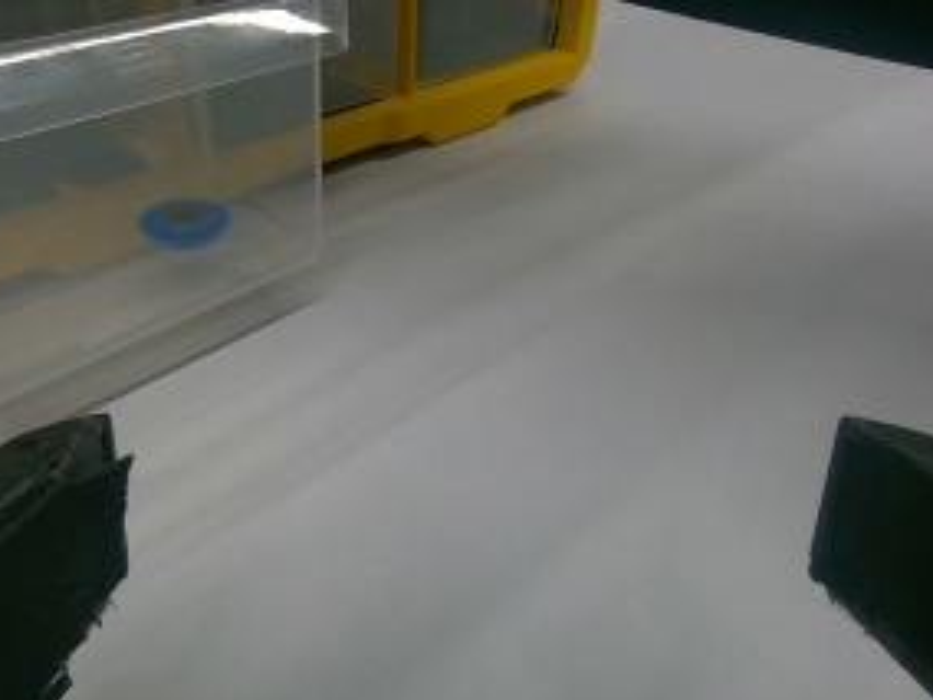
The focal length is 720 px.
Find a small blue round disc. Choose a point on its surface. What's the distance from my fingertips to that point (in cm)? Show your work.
Where the fingertips would meet: pixel (464, 441), depth ≈ 11.4 cm
Small blue round disc: pixel (185, 218), depth ≈ 19.7 cm
Ahead = object depth - fingertip depth = 19.7 - 11.4 = 8.3 cm
Right of the fingertips ≈ -7.0 cm
Down from the fingertips ≈ -5.6 cm
Distance = sqrt(ahead^2 + right^2 + down^2) = sqrt(8.3^2 + (-7.0)^2 + (-5.6)^2) = 12.2 cm
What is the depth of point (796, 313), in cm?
26.2
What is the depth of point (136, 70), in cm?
15.0
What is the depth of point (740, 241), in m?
0.300
